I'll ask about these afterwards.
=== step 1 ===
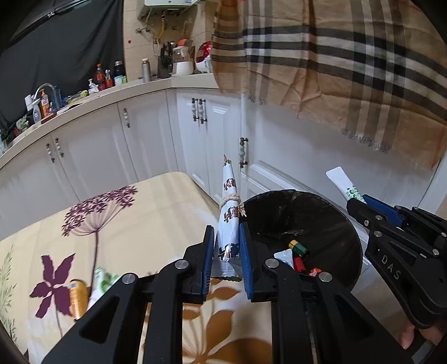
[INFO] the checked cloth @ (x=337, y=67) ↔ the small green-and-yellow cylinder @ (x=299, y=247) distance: 39.0 centimetres.
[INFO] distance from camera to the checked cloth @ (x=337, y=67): 21.4 centimetres.
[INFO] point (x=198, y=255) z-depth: 8.4 centimetres.
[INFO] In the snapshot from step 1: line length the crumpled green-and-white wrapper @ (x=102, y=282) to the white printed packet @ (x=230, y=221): 16.6 centimetres.
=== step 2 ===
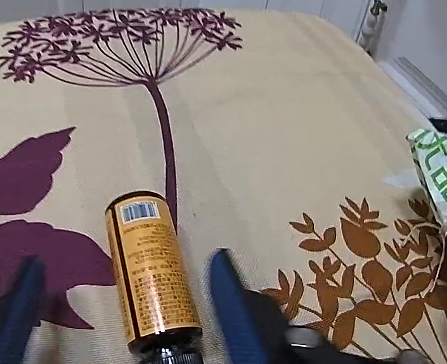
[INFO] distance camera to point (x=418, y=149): 15.6 centimetres.
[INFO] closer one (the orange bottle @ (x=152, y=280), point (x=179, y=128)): The orange bottle @ (x=152, y=280).
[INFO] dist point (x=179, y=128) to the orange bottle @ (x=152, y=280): 9.5 centimetres.
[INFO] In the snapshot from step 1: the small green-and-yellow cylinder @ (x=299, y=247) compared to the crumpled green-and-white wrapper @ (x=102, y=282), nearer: The crumpled green-and-white wrapper.
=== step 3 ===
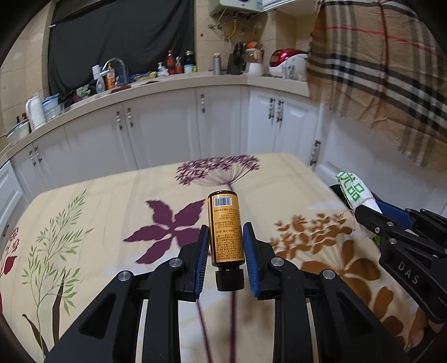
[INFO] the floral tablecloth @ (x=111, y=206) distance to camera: 25.0 centimetres.
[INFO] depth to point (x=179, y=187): 28.9 centimetres.
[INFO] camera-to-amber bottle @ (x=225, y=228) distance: 11.3 centimetres.
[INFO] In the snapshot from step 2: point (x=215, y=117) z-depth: 20.1 centimetres.
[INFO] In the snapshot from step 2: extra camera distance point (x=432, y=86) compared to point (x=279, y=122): 32.9 centimetres.
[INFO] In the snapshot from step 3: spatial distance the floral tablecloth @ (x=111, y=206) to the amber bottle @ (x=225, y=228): 24.2 centimetres.
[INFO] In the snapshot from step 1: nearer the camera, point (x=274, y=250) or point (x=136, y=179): Point (x=274, y=250).
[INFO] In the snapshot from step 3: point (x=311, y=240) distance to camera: 19.5 centimetres.
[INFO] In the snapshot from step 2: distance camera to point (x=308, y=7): 71.6 centimetres.
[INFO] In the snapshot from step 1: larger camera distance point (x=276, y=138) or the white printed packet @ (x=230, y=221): Point (x=276, y=138).
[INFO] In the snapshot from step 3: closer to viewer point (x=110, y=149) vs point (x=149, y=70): Point (x=110, y=149).
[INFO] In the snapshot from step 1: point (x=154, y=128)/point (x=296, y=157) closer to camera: Point (x=296, y=157).
